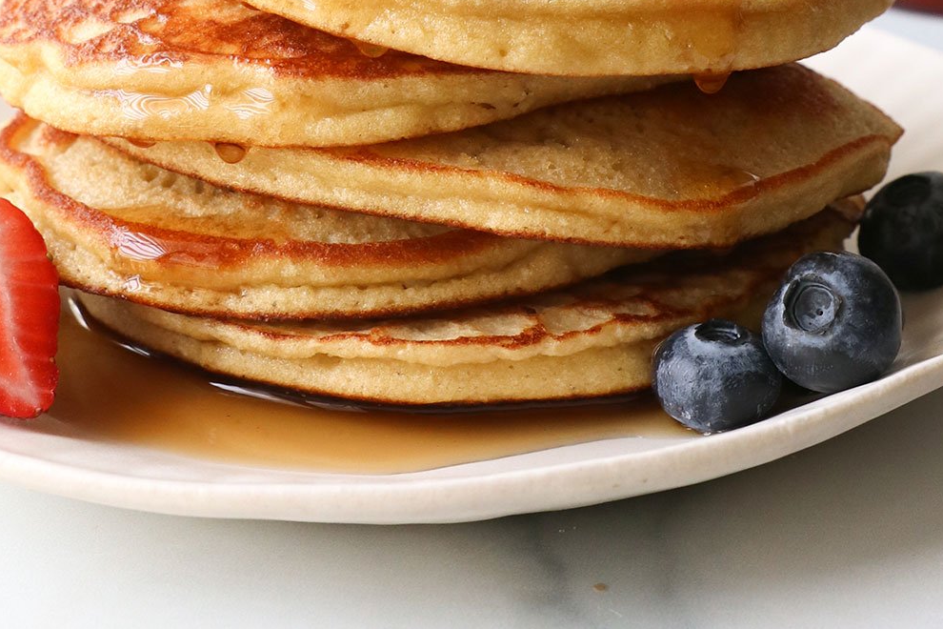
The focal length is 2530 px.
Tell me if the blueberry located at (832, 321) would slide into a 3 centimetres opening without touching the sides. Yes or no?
yes

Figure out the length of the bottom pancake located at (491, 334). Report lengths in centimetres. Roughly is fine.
9 centimetres end to end.

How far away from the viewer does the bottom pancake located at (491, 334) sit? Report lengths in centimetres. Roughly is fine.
About 29 centimetres from the camera.

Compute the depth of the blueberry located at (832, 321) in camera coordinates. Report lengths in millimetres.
It's roughly 288 millimetres from the lens.

